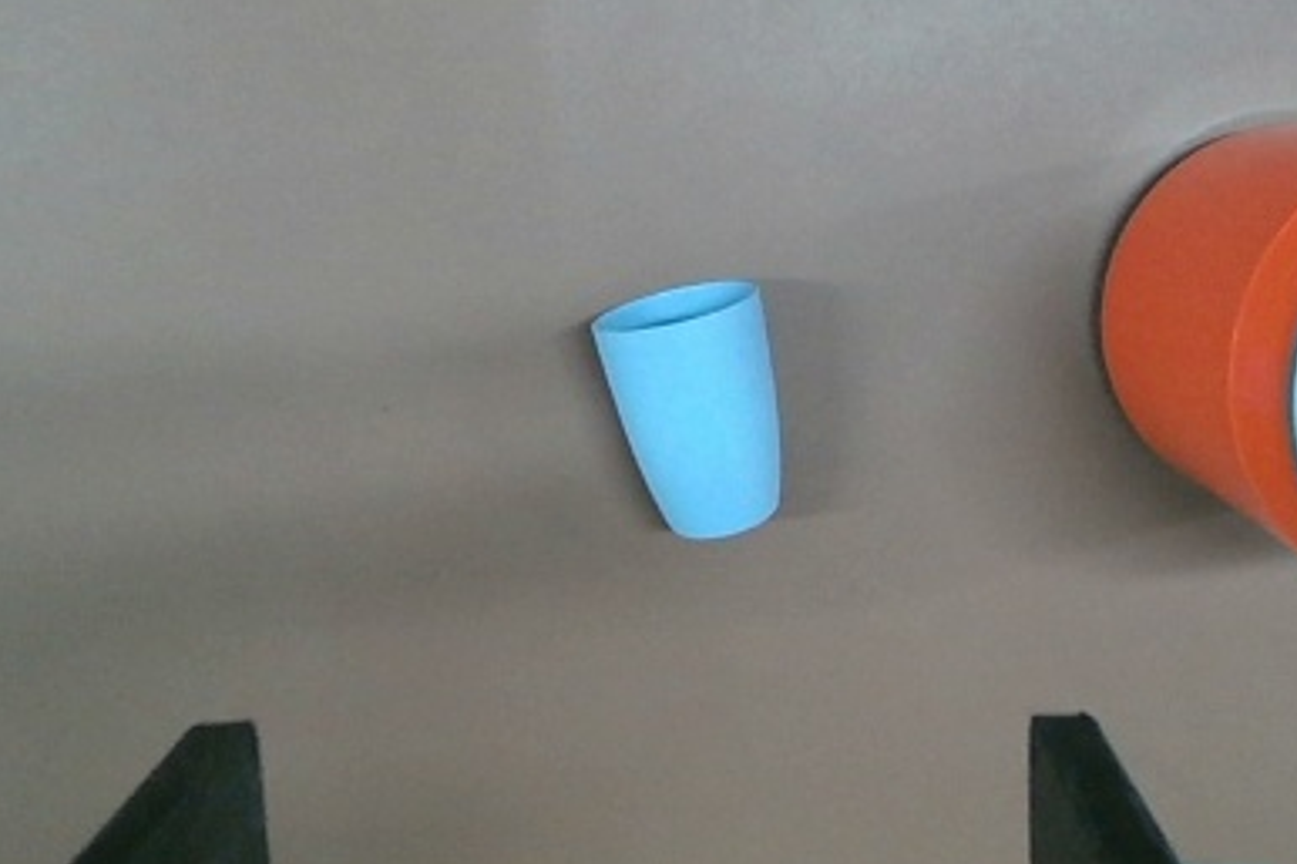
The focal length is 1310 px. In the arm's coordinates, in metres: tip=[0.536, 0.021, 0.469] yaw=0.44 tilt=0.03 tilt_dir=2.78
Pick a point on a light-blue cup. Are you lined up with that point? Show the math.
Light-blue cup: pixel (683, 351)
Going straight down, the gripper lands at: (721, 313)
Gap right in the picture ≈ -0.016 m
Gap up in the picture ≈ -0.016 m
Picture right, in the arm's axes = (cos(yaw), sin(yaw)) = (cos(0.44), sin(0.44)) = (0.905, 0.426)
Picture up, in the arm's axes = (-sin(yaw), cos(yaw)) = (-0.426, 0.905)
Move = gap right × picture right + gap up × picture up = -0.016 × (0.905, 0.426) + (-0.016) × (-0.426, 0.905) = (-0.008, -0.021) m
New position = tip + move = (0.536, 0.021) + (-0.008, -0.021) = (0.528, 0.000) m
Length of the move = √((-0.008)² + (-0.021)²) = 0.022 m
Lined up (within 0.02 m)? 0.022 ≥ 0.02, so no
